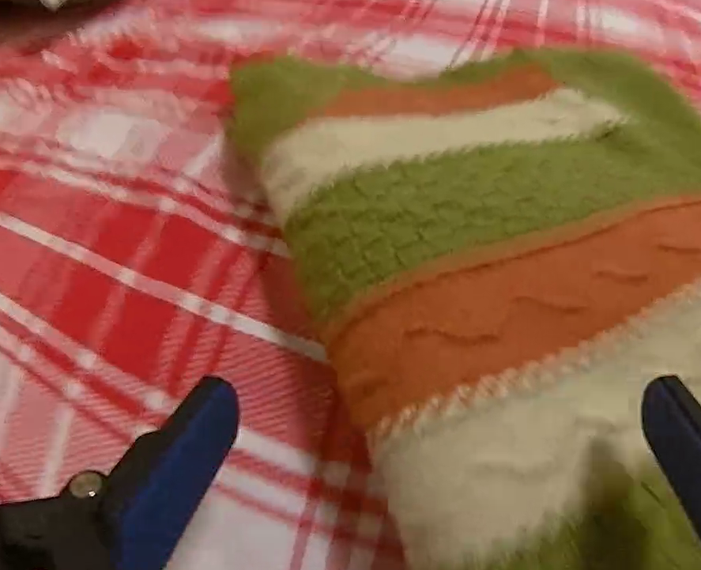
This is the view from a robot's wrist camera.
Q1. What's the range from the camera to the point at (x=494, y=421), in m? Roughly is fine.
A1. 0.11

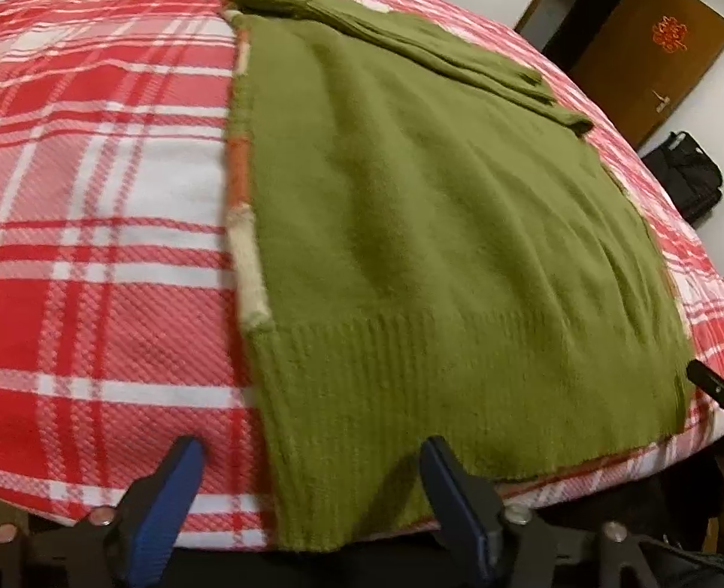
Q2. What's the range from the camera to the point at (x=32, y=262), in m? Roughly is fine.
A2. 0.09

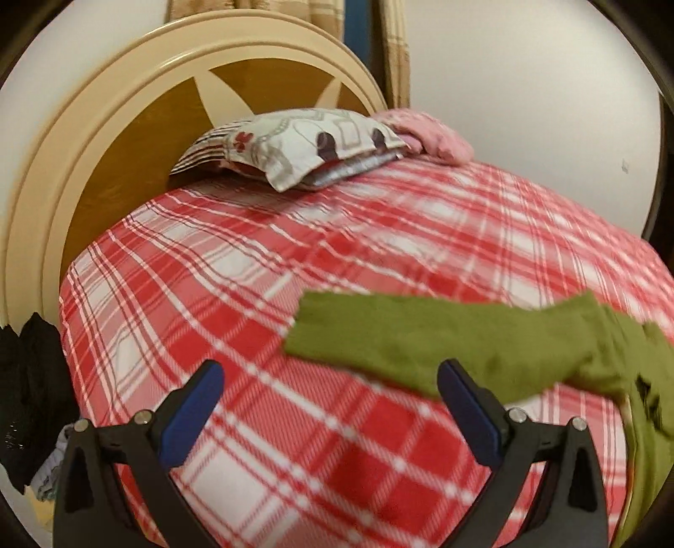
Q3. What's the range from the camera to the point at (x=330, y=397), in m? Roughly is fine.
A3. 0.16

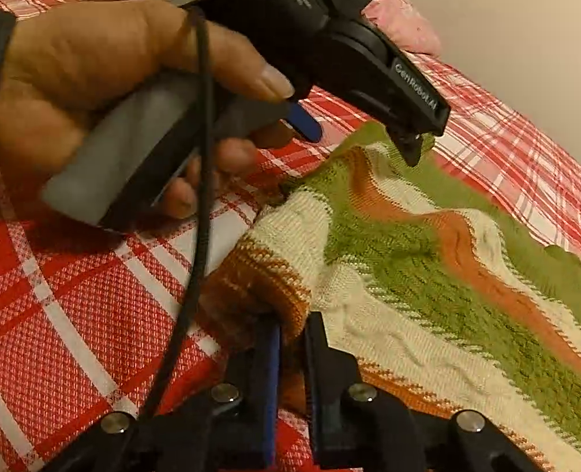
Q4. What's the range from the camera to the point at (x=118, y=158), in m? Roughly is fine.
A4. 0.11

